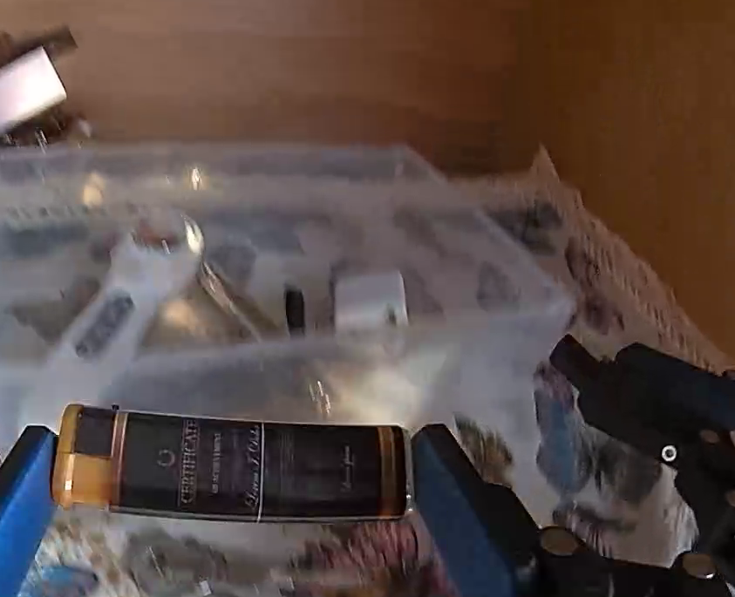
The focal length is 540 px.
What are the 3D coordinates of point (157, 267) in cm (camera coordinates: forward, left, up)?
(24.5, 10.1, 1.5)

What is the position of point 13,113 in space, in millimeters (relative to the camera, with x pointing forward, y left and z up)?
(257, 207, 115)

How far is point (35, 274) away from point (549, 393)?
308 millimetres

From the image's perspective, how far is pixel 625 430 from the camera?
0.149 metres

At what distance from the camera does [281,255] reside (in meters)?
0.337

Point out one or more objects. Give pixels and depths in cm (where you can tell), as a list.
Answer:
- clear bin (238,288)
- dark bottle (238,467): 10.5 cm
- white charger (369,297): 27.3 cm

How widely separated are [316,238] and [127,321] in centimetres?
16.6

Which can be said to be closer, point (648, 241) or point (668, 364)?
point (668, 364)

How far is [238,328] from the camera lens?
27.3 centimetres

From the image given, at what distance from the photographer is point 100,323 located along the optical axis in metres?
0.219

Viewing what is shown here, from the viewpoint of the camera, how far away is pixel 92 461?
0.095m

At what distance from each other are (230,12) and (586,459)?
38.5 centimetres

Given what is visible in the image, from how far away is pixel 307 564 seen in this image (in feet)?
0.611

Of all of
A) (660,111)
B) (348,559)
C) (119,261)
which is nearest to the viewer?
(348,559)

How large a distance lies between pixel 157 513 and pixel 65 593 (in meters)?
0.094

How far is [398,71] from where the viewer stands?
1.500ft

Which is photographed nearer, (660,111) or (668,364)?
(668,364)

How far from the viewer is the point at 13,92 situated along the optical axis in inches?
9.89
